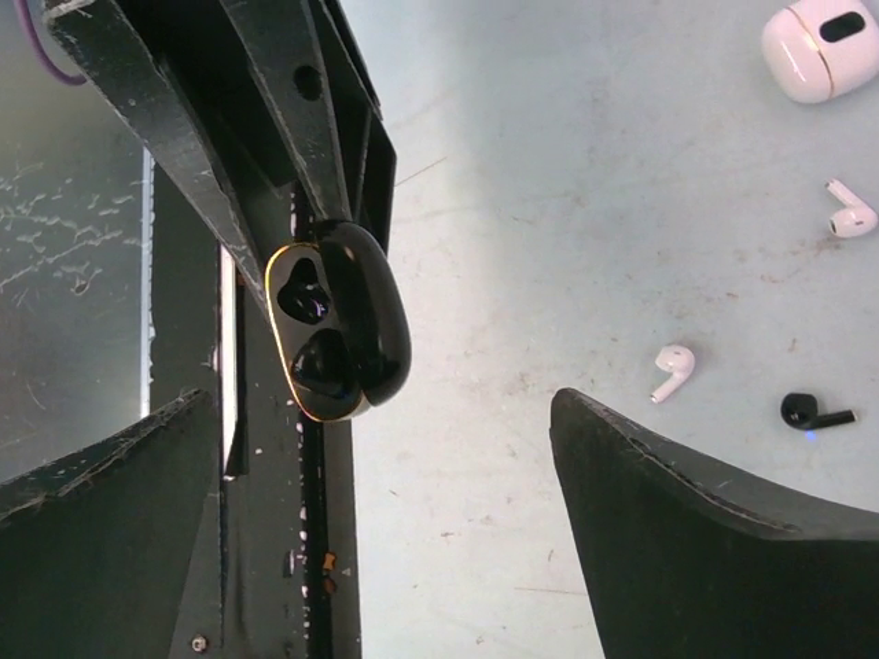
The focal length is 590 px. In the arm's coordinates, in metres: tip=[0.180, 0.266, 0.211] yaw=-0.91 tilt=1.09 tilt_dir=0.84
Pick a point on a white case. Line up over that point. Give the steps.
White case: pixel (824, 48)
Where the gripper would land: (385, 402)
Error right in the picture ≈ 0.170 m
Error up in the picture ≈ 0.176 m
Picture right, in the arm's axes = (cos(yaw), sin(yaw)) = (cos(-0.91), sin(-0.91)) = (0.614, -0.790)
Picture up, in the arm's axes = (-sin(yaw), cos(yaw)) = (0.790, 0.614)
Move = error right × picture right + error up × picture up = 0.170 × (0.614, -0.790) + 0.176 × (0.790, 0.614) = (0.243, -0.026) m
Goal = tip + move = (0.180, 0.266) + (0.243, -0.026) = (0.423, 0.240) m
Distance to move = √(0.243² + (-0.026)²) = 0.244 m
Lined up before moving (within 0.02 m)? 0.244 ≥ 0.02, so no
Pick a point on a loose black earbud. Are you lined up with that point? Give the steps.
Loose black earbud: pixel (813, 411)
Where the gripper would land: (385, 402)
Error right in the picture ≈ 0.150 m
Error up in the picture ≈ 0.000 m
Picture right, in the arm's axes = (cos(yaw), sin(yaw)) = (cos(-0.91), sin(-0.91)) = (0.614, -0.790)
Picture up, in the arm's axes = (-sin(yaw), cos(yaw)) = (0.790, 0.614)
Move = error right × picture right + error up × picture up = 0.150 × (0.614, -0.790) + 0.000 × (0.790, 0.614) = (0.092, -0.118) m
Goal = tip + move = (0.180, 0.266) + (0.092, -0.118) = (0.272, 0.148) m
Distance to move = √(0.092² + (-0.118)²) = 0.150 m
Lined up (within 0.02 m)? 0.150 ≥ 0.02, so no
